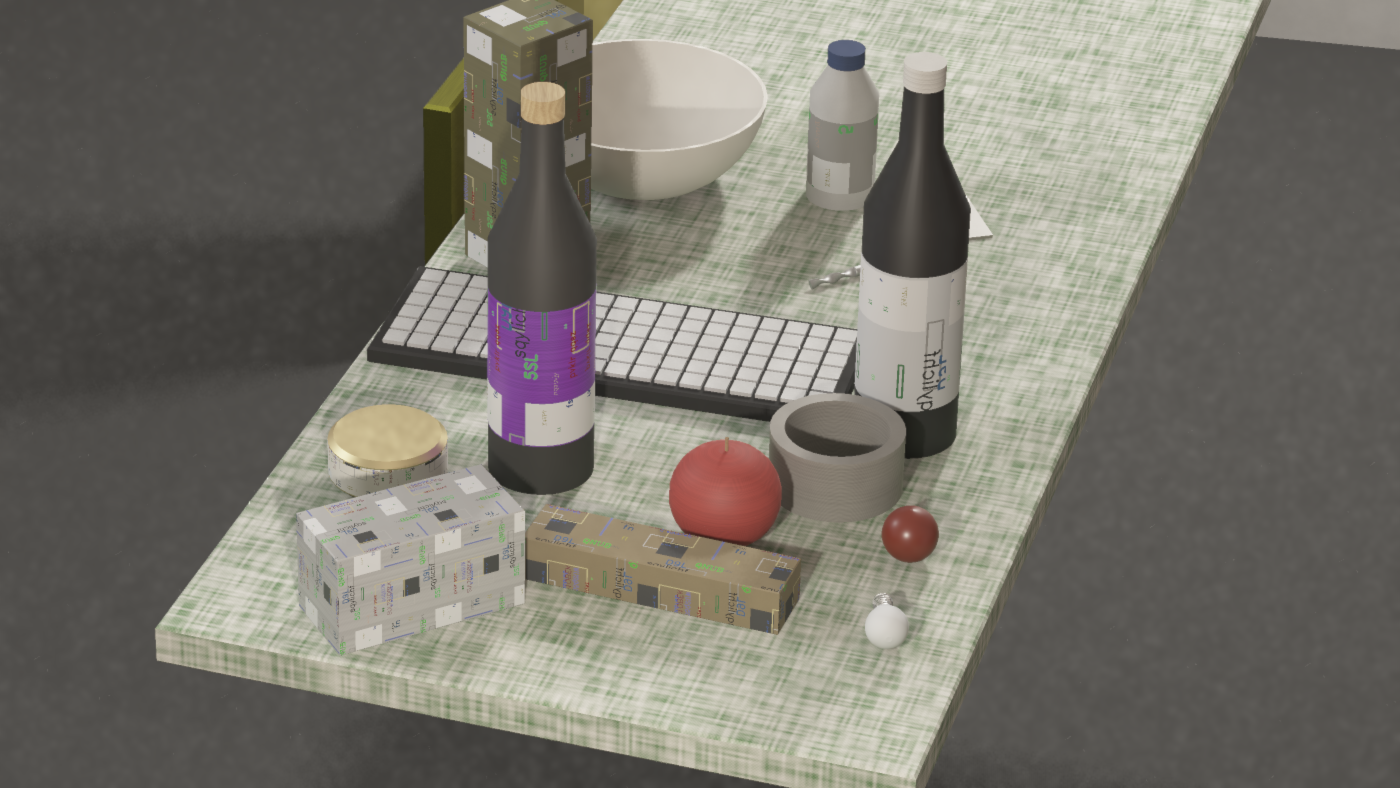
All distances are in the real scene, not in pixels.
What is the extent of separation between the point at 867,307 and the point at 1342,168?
234.3cm

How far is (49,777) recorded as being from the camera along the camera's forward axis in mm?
4100

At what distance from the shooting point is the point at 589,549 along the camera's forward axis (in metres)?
2.880

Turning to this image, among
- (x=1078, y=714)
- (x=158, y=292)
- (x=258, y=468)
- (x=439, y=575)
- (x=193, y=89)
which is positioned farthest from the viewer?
(x=193, y=89)

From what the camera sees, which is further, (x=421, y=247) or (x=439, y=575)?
(x=421, y=247)

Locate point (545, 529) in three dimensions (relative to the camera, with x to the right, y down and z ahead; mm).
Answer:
(-106, 93, 2900)

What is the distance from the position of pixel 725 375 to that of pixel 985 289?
0.860 ft

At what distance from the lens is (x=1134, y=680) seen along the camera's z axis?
4284 mm

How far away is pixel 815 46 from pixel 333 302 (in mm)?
1394

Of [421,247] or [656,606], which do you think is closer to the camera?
[656,606]

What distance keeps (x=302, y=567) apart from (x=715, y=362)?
426mm

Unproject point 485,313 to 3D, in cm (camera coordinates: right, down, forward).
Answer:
(-16.2, -6.1, 318.5)

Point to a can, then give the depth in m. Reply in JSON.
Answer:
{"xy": [385, 449], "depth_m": 2.983}

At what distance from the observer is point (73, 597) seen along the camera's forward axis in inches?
171.92

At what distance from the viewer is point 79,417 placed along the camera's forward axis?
466.9cm

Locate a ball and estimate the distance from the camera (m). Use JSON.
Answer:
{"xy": [910, 534], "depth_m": 2.913}

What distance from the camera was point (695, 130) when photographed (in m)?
3.451

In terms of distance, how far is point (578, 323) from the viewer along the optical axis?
2941 mm

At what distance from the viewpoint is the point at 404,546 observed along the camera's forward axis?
9.208 ft
